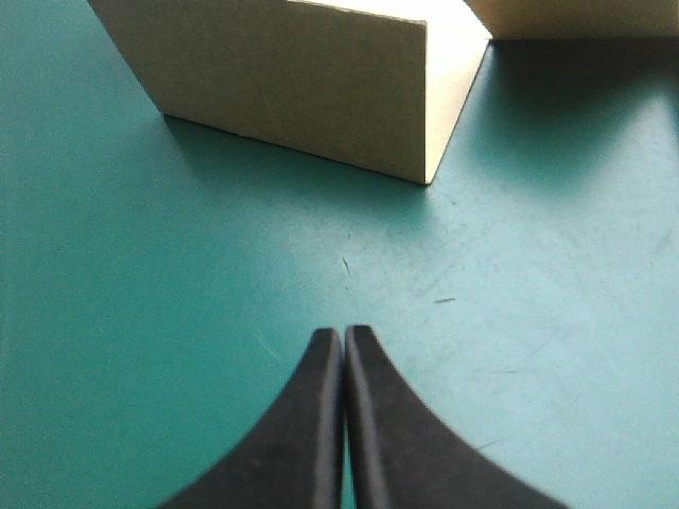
Q: What distance is point (335,319) from the camera at? In cm, please. No need to be exact. Tell me briefly.
A: 25cm or so.
Q: What distance is point (197,112) from the camera at? In cm, please. No need to be exact. Tell me briefly.
A: 31cm or so.
Q: What distance is point (628,144) from the camera at? In cm, please. No need to be exact. Tell me briefly.
A: 26cm or so.
Q: What distance is point (216,50) from the camera at? In cm, please. No need to be exact. Tell me briefly.
A: 25cm or so.
Q: What distance is point (456,150) from the camera at? In cm, please. No need to be exact. Tell me briefly.
A: 28cm or so.
Q: What distance is point (234,144) from the camera at? In cm, please. No need to be exact. Tell me briefly.
A: 31cm or so.
Q: the depth at point (372,213)? In cm, please. No need to be exact. Answer in a sentence.
A: The camera is 27cm from point (372,213).
